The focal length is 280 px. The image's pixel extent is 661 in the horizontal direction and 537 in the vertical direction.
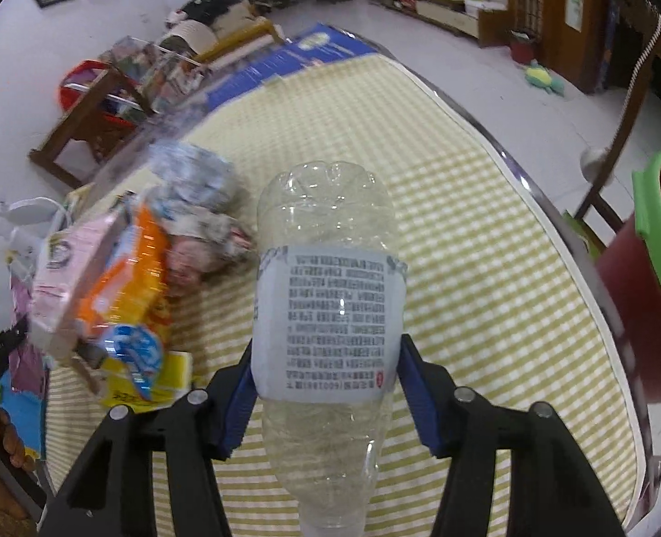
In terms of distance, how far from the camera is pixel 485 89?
1.26 m

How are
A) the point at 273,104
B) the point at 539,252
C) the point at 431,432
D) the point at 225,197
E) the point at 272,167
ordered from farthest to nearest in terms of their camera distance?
the point at 273,104, the point at 272,167, the point at 225,197, the point at 539,252, the point at 431,432

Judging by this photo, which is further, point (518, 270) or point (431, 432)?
point (518, 270)

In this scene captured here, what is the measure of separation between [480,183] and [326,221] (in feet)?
0.48

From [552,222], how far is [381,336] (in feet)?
0.54

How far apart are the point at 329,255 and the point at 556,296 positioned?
0.492ft

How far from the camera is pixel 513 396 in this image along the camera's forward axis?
125 millimetres

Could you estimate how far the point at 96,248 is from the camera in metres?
0.19

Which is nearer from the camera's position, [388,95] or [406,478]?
[406,478]

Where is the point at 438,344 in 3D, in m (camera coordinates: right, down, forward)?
(0.063, 0.044, 0.152)

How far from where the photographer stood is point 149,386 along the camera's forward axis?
0.456ft

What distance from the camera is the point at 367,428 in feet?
0.36

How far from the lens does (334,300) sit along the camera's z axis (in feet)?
0.33

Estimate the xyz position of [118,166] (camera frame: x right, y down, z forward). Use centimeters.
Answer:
(-44.5, -21.5, 44.0)

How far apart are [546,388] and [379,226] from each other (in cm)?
13.8

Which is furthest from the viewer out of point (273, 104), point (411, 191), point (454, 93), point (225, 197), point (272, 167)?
point (454, 93)

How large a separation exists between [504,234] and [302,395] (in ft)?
0.53

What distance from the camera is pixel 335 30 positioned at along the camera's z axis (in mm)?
375

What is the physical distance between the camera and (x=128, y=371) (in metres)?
0.14

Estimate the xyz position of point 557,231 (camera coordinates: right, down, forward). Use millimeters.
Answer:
(163, -27, 154)

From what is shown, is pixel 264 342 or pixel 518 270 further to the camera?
pixel 518 270

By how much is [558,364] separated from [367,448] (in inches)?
4.83

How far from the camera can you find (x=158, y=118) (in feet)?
1.56
